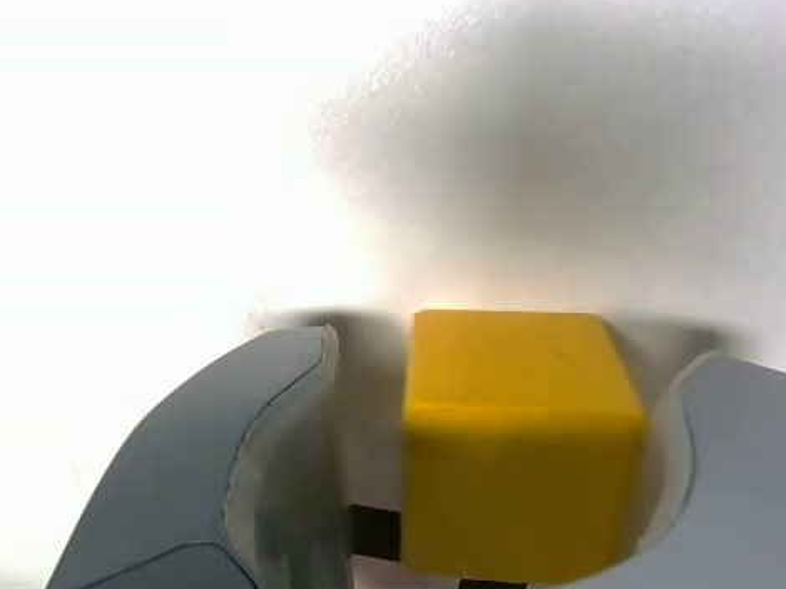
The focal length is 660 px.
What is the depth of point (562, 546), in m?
0.11
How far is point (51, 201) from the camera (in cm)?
14.4
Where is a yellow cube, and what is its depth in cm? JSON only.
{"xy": [519, 435], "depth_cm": 10.4}
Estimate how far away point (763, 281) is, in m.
0.13
